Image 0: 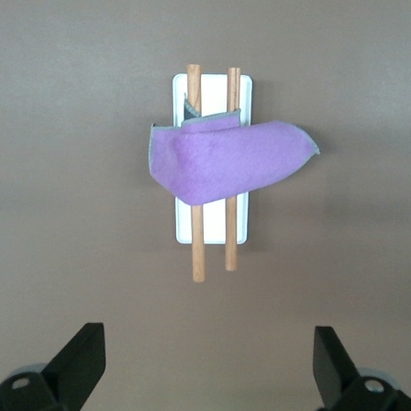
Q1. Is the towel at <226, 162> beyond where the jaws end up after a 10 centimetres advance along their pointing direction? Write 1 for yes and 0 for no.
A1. 1

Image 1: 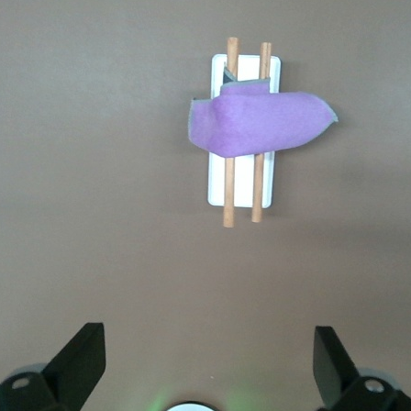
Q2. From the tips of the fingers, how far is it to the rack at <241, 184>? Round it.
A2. 42 centimetres

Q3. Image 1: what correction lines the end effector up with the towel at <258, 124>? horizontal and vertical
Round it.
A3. right by 4 centimetres, then up by 15 centimetres

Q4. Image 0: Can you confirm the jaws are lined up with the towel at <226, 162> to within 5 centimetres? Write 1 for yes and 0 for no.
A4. 0

